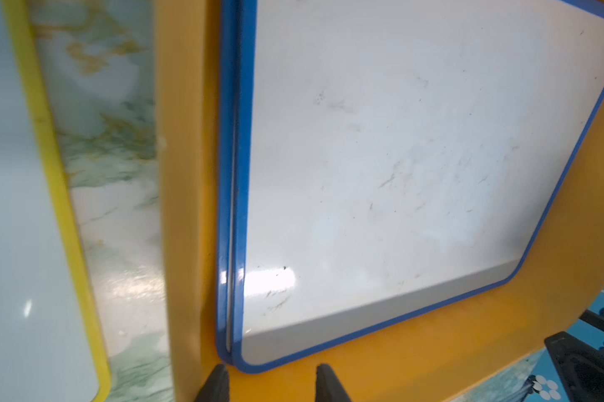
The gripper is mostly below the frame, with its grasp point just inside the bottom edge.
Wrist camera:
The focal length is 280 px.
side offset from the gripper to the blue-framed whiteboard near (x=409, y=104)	3.0 inches to the right.
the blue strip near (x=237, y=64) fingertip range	4.2 inches.
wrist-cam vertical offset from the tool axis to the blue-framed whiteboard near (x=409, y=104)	2.8 inches up.
